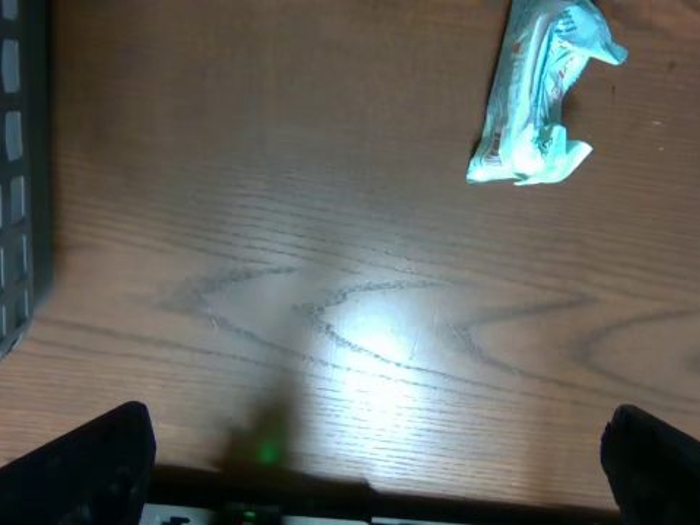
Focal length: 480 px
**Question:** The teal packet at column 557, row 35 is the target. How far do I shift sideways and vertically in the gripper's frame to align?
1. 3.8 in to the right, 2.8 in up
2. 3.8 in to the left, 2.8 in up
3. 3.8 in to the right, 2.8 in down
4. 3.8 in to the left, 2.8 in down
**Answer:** 1.

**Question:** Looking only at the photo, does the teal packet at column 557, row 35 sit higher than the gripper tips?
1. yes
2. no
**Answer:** 1.

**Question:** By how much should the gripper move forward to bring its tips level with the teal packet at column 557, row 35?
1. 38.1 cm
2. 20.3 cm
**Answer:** 2.

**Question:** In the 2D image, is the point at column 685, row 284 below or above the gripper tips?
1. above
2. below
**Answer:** 1.

